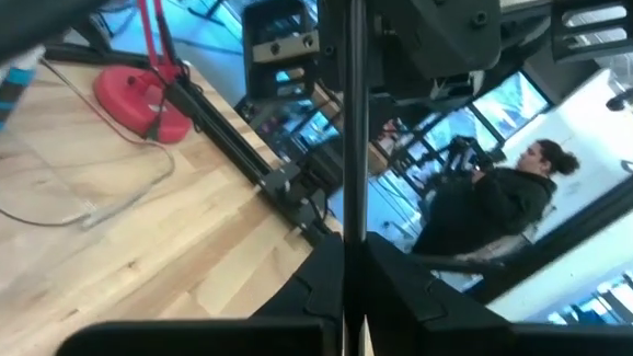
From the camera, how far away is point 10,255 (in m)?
0.294

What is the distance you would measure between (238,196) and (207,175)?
2.42 inches

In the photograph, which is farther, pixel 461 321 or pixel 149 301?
pixel 149 301

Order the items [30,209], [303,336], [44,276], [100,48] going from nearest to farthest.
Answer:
[303,336] → [44,276] → [30,209] → [100,48]

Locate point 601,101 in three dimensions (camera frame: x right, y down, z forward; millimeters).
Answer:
(3119, -839, 3746)

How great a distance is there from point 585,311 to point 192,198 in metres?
4.828

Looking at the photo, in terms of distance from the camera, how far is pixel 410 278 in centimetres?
7.4

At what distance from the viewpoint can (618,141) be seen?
3655 millimetres

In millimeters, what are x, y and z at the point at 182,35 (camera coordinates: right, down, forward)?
(-1298, -1380, 3475)

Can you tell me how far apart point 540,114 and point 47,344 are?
15.071ft

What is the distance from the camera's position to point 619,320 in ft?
12.113

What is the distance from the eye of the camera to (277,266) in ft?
1.803

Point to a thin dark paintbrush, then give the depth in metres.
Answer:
[354,112], 0.101 metres

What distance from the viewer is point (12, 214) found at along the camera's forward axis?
0.318 m

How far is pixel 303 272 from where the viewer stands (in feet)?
0.253

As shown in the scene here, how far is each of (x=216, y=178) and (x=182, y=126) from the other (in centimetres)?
9.8

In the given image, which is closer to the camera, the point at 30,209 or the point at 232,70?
the point at 30,209

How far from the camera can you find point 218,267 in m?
0.457
